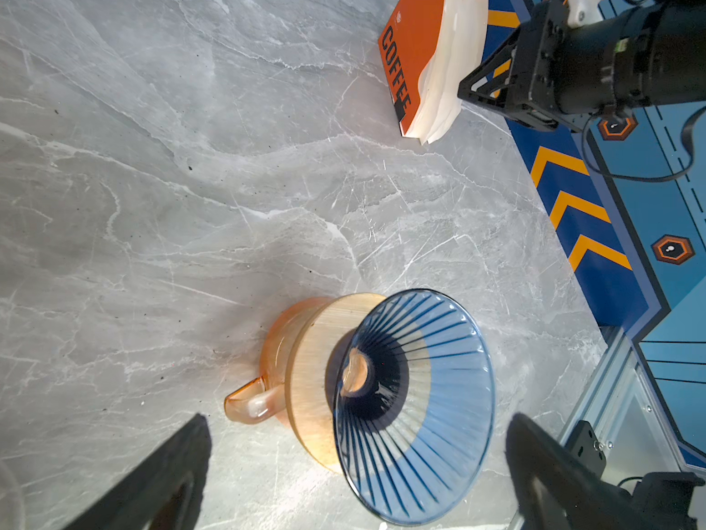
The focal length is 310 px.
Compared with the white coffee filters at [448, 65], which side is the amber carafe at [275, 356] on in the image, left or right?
left
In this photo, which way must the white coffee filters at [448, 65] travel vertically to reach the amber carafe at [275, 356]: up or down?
down
